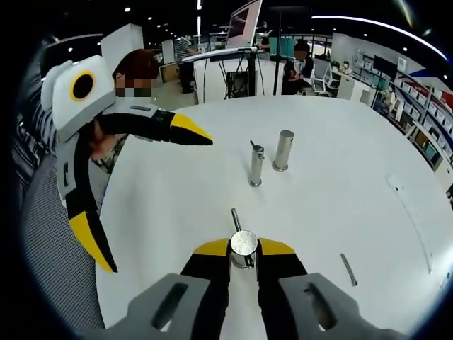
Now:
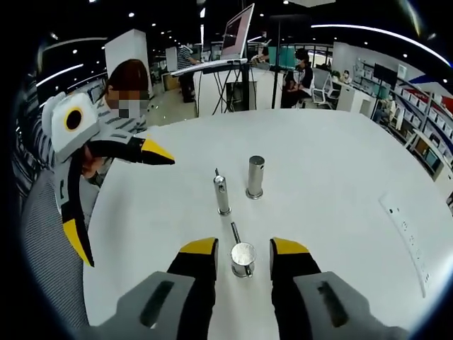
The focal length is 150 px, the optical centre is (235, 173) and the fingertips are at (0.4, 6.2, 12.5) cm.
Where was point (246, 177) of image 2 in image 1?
[274, 150]
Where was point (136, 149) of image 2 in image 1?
[163, 125]
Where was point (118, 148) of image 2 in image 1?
[139, 123]
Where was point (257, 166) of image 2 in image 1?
[287, 138]
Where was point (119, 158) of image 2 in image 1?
[140, 135]
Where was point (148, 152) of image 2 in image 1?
[178, 128]
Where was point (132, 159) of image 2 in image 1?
[156, 137]
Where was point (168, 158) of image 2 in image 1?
[203, 136]
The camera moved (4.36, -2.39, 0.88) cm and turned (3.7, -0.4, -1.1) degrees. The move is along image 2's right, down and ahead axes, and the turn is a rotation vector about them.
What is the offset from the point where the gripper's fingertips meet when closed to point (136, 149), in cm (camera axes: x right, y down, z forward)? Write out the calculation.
Match in image 1: (163, 125)
Lens distortion: too large to triangulate
Depth ≈ 15.6 cm
Right of the camera ≈ -12.4 cm
Down from the camera ≈ -2.9 cm
Offset = (right, down, depth) - fingertips = (-12.4, -2.9, 15.6) - (0.4, 6.2, 12.5) = (-12.8, -9.1, 3.1) cm
Is that point where the fingertips would close? no
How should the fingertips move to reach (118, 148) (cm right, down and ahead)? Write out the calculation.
Match in image 1: (139, 123)
Lens distortion: too large to triangulate
Depth ≈ 14.8 cm
Right of the camera ≈ -15.1 cm
Down from the camera ≈ -3.2 cm
Offset = (right, down, depth) - fingertips = (-15.1, -3.2, 14.8) - (0.4, 6.2, 12.5) = (-15.5, -9.4, 2.3) cm
Is that point where the fingertips would close? no
